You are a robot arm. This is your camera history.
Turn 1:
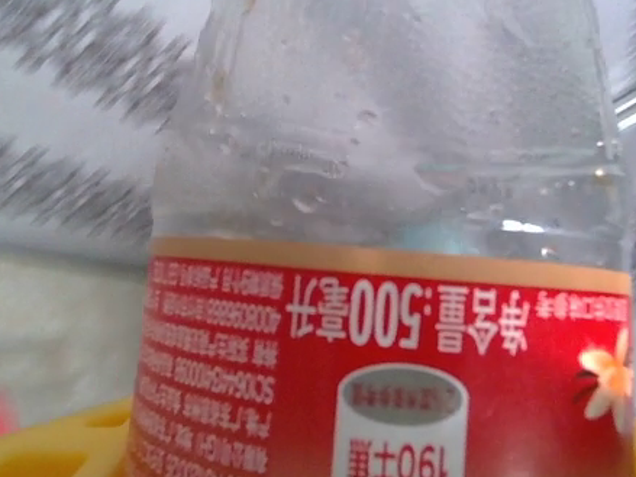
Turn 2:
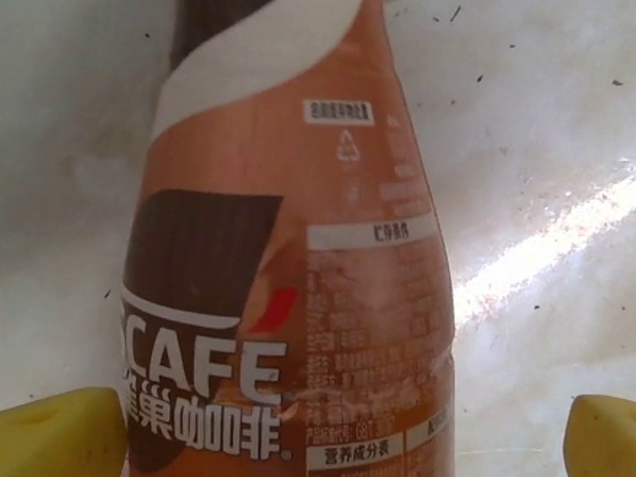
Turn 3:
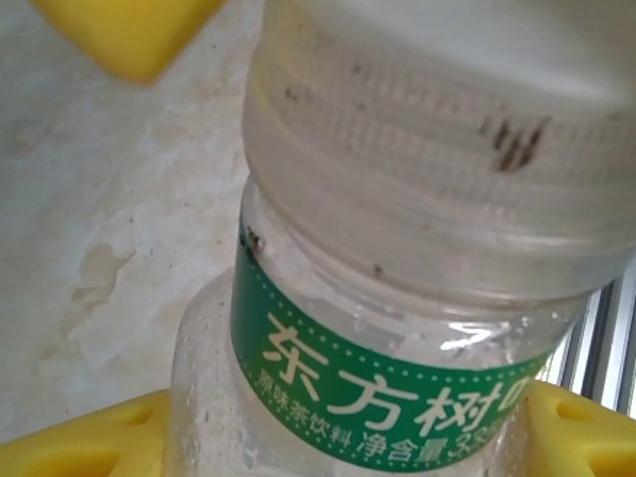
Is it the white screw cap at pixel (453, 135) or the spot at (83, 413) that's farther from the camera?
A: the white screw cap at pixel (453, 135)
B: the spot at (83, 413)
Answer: B: the spot at (83, 413)
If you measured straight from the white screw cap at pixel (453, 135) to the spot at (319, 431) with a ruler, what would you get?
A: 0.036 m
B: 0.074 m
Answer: A: 0.036 m
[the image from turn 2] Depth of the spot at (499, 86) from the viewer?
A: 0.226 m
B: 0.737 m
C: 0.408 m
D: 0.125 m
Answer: D: 0.125 m
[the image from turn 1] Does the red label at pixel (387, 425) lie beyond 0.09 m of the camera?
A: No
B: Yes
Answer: A: No
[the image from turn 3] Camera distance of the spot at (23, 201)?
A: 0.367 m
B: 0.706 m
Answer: A: 0.367 m
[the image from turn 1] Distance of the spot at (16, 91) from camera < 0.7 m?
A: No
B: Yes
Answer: B: Yes
